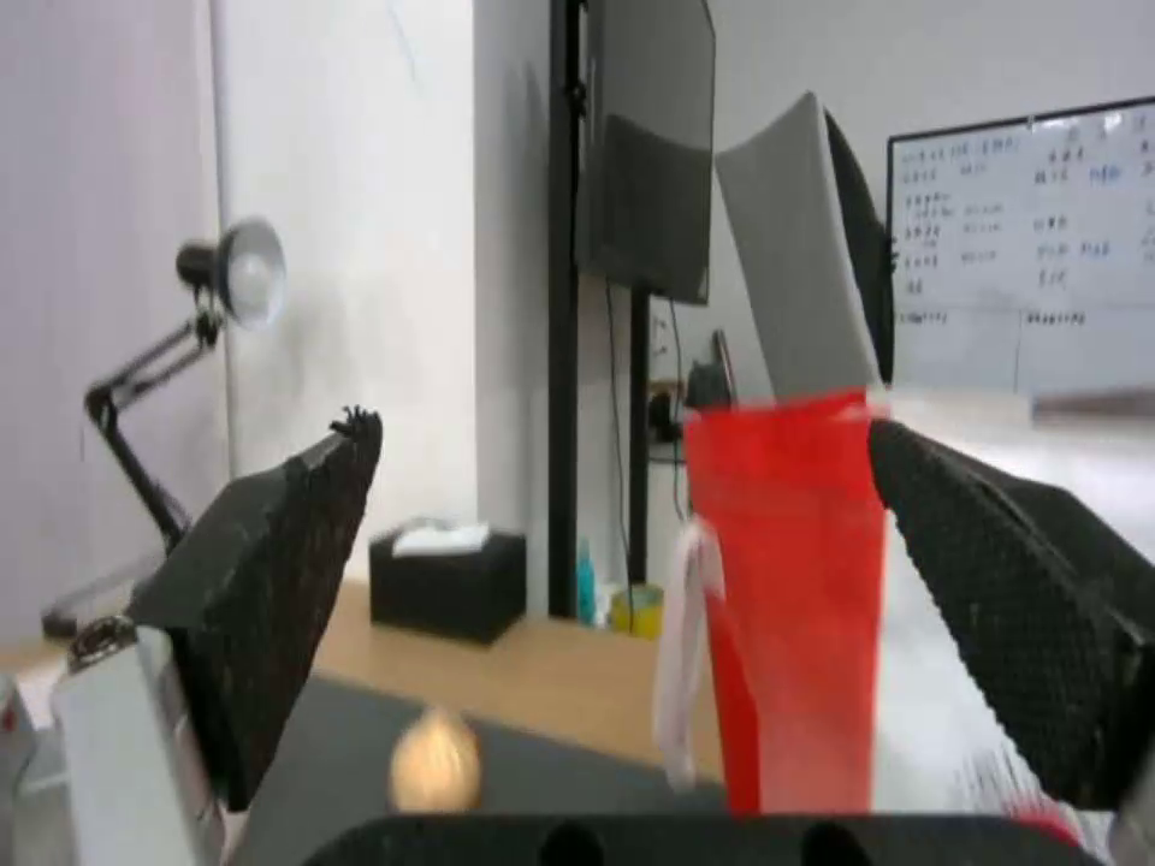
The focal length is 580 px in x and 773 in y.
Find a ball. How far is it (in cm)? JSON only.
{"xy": [437, 759], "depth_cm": 48.9}
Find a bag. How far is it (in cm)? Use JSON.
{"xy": [782, 589], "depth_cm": 23.6}
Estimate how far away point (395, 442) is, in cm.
97.3
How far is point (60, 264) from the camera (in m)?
1.117
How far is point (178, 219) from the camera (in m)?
1.057
